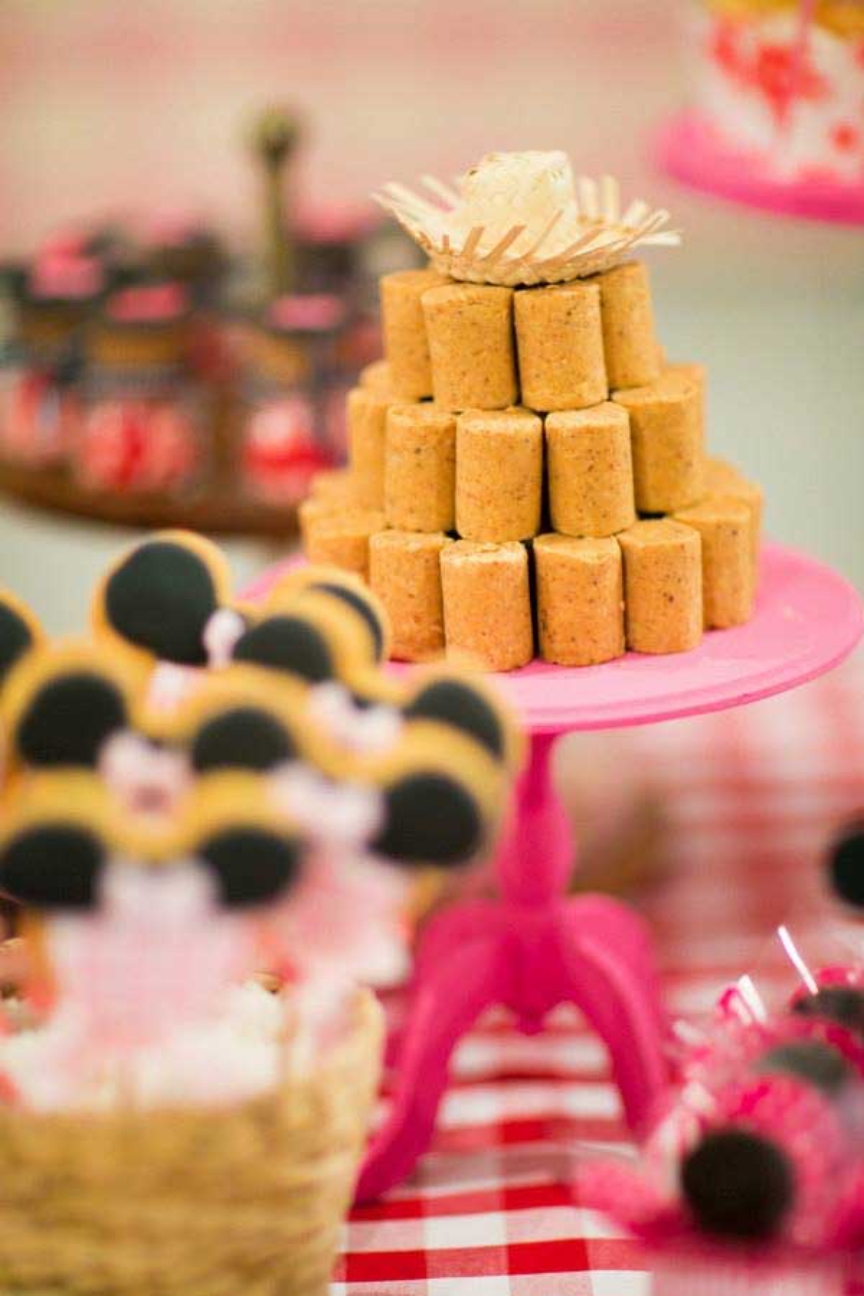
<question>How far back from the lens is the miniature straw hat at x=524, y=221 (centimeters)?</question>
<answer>60.8 centimeters</answer>
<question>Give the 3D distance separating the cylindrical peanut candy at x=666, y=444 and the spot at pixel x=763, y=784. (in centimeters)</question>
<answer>26.5 centimeters</answer>
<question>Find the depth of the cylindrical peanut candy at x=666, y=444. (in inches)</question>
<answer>24.5 inches</answer>
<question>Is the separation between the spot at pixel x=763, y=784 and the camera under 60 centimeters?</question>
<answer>no</answer>
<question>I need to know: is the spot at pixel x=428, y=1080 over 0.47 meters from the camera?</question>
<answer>yes</answer>
